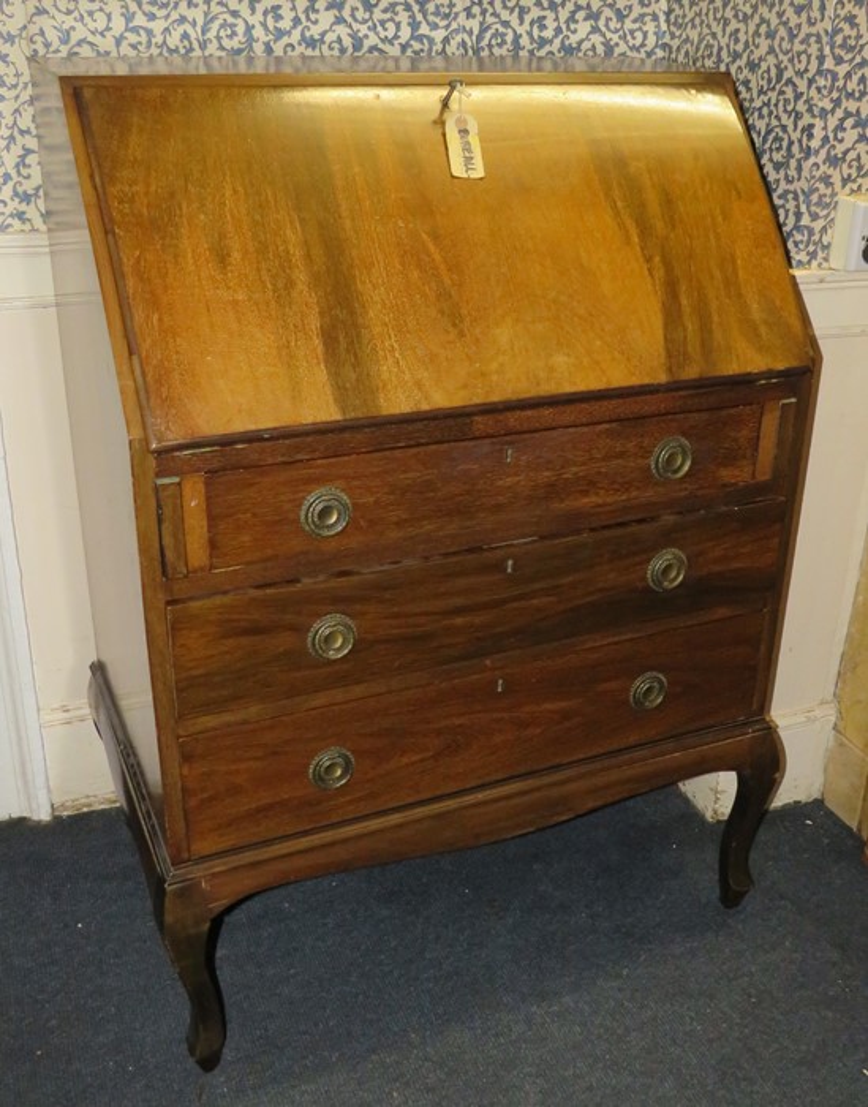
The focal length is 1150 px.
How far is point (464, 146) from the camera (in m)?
1.586
